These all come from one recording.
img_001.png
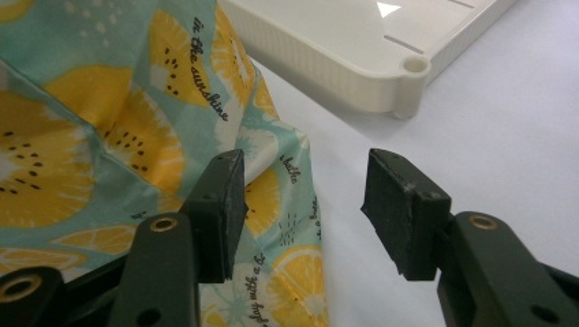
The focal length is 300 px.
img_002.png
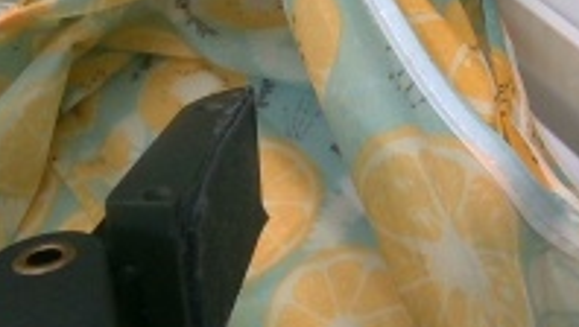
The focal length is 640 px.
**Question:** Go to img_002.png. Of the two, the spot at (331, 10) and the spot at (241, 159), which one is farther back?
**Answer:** the spot at (331, 10)

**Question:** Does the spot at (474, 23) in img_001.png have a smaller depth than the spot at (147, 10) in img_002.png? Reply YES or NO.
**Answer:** YES

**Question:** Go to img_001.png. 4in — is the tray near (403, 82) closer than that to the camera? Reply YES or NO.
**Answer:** NO

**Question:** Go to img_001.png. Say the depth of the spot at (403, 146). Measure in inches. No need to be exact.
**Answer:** 7in

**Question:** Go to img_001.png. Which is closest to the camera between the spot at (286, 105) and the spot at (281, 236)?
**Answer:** the spot at (281, 236)

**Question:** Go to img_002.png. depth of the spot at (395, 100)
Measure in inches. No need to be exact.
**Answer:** 4in

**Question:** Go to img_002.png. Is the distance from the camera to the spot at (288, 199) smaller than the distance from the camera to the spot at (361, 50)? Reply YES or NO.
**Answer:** NO

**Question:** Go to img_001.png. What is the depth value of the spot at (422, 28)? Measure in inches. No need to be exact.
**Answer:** 9in

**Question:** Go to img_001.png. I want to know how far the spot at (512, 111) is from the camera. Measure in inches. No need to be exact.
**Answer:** 7in

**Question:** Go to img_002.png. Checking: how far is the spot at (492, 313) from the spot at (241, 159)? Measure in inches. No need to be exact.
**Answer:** 2in

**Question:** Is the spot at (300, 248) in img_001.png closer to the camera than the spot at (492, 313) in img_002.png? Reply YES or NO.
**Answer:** NO

